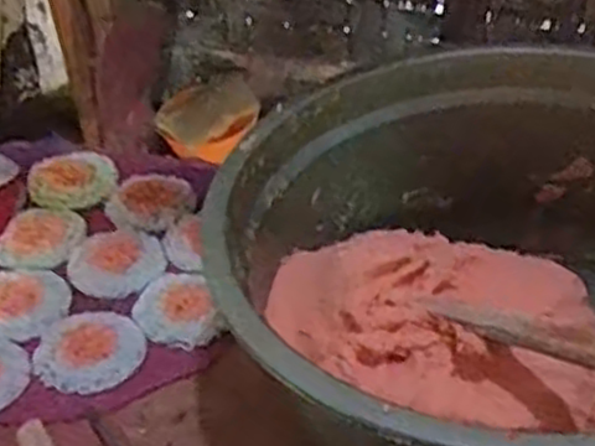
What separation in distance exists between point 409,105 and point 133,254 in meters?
0.268

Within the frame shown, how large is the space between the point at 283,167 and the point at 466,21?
0.387 m

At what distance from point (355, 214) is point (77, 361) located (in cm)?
24.8

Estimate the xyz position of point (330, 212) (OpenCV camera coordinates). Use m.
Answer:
(0.027, -0.008, 0.719)

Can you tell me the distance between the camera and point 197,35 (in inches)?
40.26

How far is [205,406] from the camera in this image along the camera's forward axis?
66.4 cm

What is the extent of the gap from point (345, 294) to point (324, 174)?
133 millimetres

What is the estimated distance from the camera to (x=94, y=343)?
71.0 centimetres

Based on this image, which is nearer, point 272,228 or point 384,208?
point 272,228

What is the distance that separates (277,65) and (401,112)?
1.100 ft

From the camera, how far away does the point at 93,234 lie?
81.0 centimetres

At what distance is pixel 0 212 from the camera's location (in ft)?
2.727

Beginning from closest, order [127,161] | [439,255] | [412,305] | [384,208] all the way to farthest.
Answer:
[412,305] < [439,255] < [384,208] < [127,161]

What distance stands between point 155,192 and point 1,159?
157 millimetres

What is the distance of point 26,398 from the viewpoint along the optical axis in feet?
2.205

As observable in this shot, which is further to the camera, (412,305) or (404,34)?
(404,34)

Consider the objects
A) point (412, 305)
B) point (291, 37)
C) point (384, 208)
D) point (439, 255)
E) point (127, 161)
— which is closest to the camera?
point (412, 305)

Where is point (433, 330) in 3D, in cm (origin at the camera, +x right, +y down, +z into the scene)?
(8.8, 7.0, 57.2)

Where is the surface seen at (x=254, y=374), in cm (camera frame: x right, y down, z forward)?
(-3.2, 11.4, 66.9)

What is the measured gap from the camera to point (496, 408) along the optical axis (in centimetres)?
55.0

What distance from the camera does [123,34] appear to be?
0.994m

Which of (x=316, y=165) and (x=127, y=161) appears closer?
(x=316, y=165)

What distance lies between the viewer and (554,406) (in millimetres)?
535
